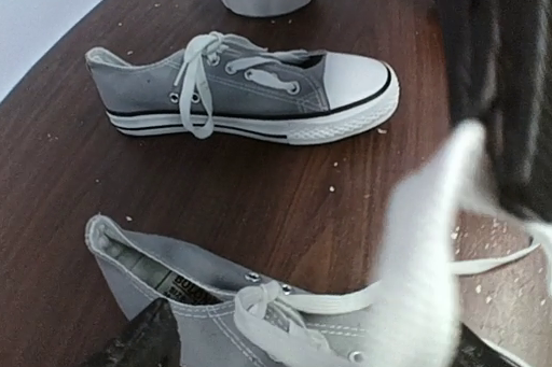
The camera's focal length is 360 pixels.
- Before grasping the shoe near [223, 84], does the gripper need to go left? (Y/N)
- Y
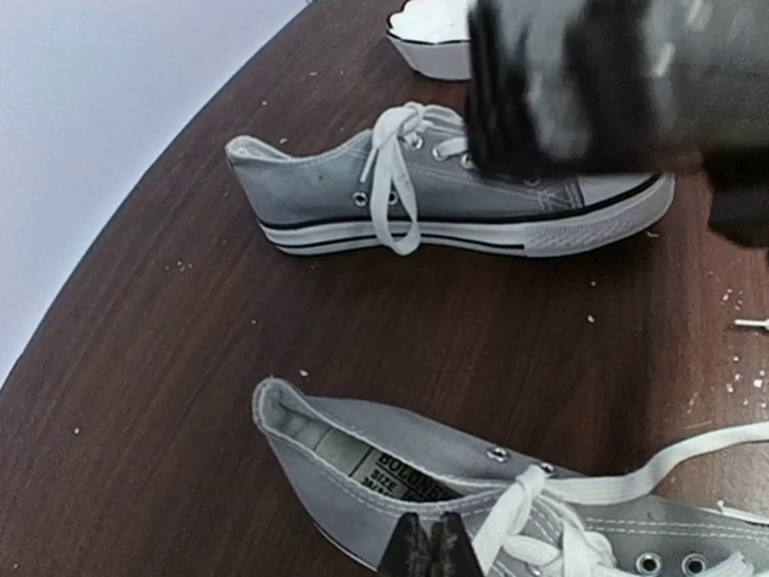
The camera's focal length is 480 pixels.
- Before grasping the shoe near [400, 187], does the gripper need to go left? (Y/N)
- Y
